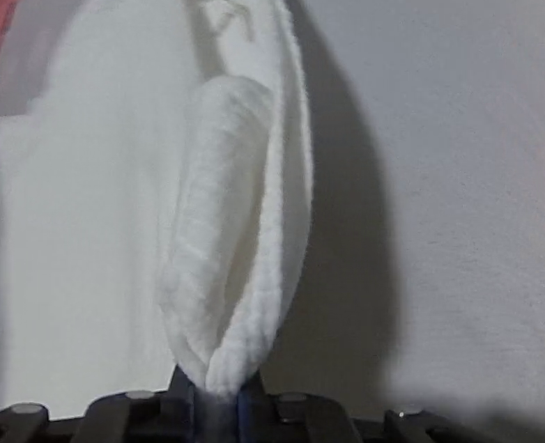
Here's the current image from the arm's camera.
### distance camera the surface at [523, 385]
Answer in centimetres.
12.9

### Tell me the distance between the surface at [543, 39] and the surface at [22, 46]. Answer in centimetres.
73.4

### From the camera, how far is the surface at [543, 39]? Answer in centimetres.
14.1

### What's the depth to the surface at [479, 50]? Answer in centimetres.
15.8

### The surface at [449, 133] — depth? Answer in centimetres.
16.2

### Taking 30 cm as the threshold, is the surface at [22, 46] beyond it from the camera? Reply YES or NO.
YES

